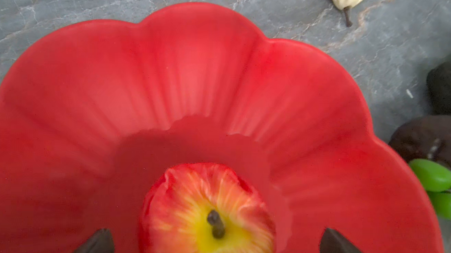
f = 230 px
### The red apple at [206, 225] remains still. In the picture, must the red fruit bowl at [122, 100] travel down or up to get to it?
Down.

### Which way must the red fruit bowl at [122, 100] move to be centred horizontally in the photo, right or left?
Right.

### With the red fruit bowl at [122, 100] as the goal, is the required motion of the red apple at [206, 225] to the left or to the right in the image?
Left.

